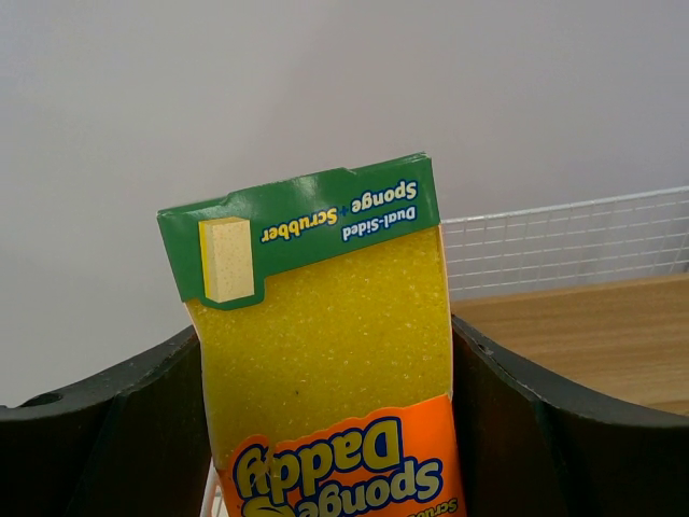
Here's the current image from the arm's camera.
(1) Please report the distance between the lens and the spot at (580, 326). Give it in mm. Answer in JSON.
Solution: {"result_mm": 273}
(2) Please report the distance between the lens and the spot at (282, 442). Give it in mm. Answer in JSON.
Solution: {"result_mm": 106}
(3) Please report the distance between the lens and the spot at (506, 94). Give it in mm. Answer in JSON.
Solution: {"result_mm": 321}
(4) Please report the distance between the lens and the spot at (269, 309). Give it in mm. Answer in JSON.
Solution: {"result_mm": 102}
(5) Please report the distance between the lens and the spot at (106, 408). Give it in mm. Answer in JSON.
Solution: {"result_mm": 67}
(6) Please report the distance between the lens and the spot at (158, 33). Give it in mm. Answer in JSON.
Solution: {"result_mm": 288}
